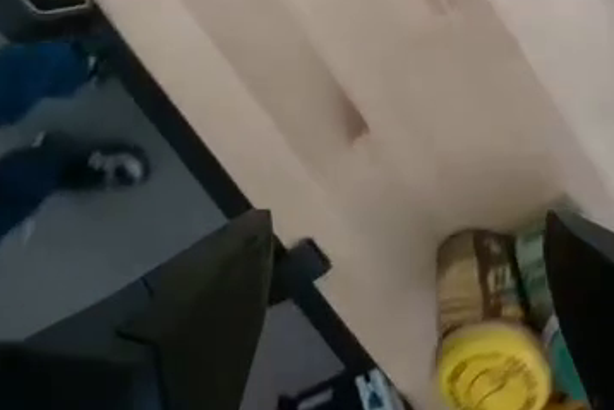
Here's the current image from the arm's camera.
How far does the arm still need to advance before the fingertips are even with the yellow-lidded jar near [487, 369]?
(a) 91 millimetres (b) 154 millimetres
(a) 91 millimetres

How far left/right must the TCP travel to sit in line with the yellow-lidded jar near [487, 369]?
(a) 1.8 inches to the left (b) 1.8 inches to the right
(b) 1.8 inches to the right

